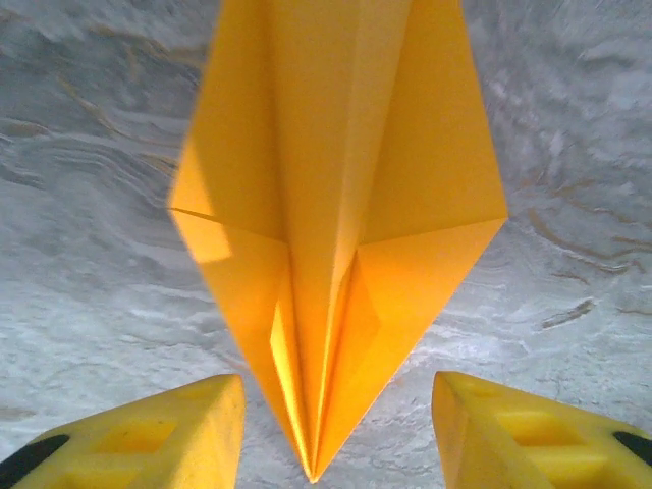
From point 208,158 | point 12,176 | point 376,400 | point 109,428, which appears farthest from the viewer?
point 376,400

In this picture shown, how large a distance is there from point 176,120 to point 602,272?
0.180m

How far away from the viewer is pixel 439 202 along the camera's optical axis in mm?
128

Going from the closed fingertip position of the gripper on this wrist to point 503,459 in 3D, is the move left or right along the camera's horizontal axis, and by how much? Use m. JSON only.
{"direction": "right", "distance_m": 0.023}

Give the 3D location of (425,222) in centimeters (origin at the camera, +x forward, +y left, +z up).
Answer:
(13.0, -3.1, 0.7)

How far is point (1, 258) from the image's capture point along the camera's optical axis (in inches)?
5.66

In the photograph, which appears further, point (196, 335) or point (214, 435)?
point (196, 335)

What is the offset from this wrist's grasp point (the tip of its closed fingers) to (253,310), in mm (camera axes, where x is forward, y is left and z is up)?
(34, 26, 14)

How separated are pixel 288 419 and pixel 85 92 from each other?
135 millimetres

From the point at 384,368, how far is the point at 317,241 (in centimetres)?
5.2

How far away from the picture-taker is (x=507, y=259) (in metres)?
0.161

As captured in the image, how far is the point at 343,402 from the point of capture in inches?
5.67

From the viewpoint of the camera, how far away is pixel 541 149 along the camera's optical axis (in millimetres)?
154

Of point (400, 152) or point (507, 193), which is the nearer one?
point (400, 152)

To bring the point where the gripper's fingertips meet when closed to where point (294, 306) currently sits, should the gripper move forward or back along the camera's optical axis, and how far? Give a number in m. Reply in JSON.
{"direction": "forward", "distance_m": 0.045}

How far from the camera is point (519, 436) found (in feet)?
0.233

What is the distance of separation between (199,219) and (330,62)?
0.055 meters

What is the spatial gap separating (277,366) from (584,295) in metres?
0.131

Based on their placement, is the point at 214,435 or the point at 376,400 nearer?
the point at 214,435

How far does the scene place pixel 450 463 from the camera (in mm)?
81

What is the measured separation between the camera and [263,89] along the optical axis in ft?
0.395

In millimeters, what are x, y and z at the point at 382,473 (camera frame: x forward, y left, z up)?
(175, -23, -101)

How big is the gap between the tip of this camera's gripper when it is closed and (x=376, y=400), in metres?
0.083

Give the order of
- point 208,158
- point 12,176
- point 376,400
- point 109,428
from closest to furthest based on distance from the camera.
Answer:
point 109,428
point 208,158
point 12,176
point 376,400

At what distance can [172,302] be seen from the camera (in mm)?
152

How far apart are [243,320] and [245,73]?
0.244 feet

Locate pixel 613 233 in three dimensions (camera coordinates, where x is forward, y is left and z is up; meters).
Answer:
(0.164, -0.117, 0.005)
